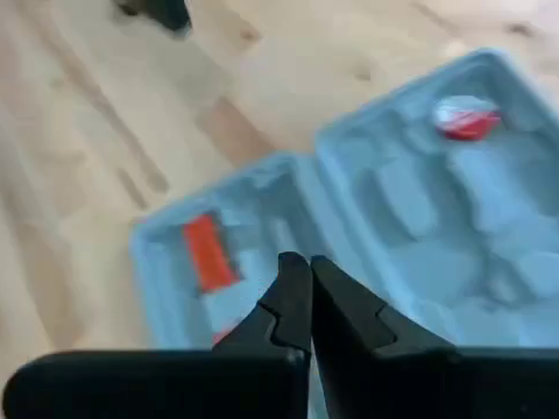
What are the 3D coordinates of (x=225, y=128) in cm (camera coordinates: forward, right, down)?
(28.0, -4.0, -6.0)

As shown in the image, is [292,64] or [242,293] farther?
[292,64]

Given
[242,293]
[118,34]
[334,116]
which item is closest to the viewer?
[242,293]

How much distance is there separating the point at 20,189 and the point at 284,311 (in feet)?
1.082

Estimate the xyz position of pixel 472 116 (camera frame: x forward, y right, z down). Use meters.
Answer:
(0.225, 0.115, -0.055)

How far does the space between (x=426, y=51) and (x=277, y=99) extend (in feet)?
0.352

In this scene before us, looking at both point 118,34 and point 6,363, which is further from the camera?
point 118,34

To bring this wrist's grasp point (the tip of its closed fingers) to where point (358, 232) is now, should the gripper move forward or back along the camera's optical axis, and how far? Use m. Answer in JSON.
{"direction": "forward", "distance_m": 0.111}

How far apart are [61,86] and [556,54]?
38.8 centimetres

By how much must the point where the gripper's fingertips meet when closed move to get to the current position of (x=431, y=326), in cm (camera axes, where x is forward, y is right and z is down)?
(9.3, 7.2, 4.4)

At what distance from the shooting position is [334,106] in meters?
0.262

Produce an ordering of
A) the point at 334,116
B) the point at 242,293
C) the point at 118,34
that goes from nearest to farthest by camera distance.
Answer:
the point at 242,293 < the point at 334,116 < the point at 118,34

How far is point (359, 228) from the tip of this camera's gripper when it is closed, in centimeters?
11.8

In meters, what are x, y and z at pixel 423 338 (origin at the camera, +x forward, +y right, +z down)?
(0.061, 0.023, 0.021)

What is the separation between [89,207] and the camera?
0.289 metres

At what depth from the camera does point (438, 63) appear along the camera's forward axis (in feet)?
0.827

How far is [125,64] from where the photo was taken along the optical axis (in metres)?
0.330

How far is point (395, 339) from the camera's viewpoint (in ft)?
0.199

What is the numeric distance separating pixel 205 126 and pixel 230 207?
83mm

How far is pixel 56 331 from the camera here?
0.261m

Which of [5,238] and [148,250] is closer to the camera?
[148,250]

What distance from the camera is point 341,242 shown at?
8.34 inches

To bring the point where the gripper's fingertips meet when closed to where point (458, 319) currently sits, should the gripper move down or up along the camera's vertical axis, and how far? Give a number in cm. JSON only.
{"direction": "down", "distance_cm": 4.0}

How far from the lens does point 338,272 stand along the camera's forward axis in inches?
3.60

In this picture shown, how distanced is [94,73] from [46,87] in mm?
54

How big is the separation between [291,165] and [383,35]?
12.5 cm

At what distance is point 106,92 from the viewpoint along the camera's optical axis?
32.5cm
